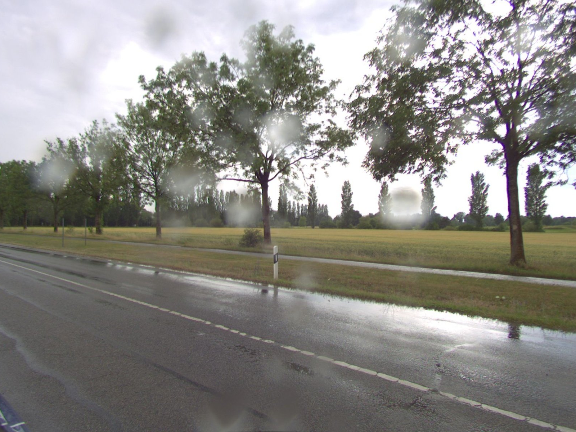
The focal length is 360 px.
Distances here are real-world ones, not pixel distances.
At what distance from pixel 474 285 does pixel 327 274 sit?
4.11 metres

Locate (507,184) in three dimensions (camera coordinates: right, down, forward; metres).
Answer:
(8.58, -1.20, 14.42)

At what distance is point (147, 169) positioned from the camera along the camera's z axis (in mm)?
31413

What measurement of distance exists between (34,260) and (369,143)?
1420 centimetres

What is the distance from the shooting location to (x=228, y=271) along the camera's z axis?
39.9 feet

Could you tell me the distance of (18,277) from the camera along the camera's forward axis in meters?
9.47

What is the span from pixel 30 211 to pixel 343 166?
2346 inches

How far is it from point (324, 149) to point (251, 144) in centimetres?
616

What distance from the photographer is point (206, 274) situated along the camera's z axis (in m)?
10.9

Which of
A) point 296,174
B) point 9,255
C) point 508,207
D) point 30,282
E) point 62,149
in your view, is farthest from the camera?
point 62,149

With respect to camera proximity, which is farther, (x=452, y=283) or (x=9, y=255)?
(x=9, y=255)

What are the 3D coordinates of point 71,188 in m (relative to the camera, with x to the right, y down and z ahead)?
(-25.54, -3.19, 41.27)

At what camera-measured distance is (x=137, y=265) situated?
13759mm

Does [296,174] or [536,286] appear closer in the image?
[536,286]

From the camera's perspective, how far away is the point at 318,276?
11239mm

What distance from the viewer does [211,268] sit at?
44.0 ft

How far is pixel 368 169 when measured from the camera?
1328cm

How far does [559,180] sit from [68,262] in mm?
19438

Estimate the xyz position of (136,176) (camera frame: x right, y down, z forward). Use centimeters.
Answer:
(-1291, -323, 3018)

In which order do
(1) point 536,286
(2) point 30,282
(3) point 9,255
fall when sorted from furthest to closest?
1. (3) point 9,255
2. (1) point 536,286
3. (2) point 30,282

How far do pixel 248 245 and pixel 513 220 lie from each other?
15.8m

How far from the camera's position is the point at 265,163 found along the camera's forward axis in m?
18.1

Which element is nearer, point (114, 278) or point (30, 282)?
point (30, 282)
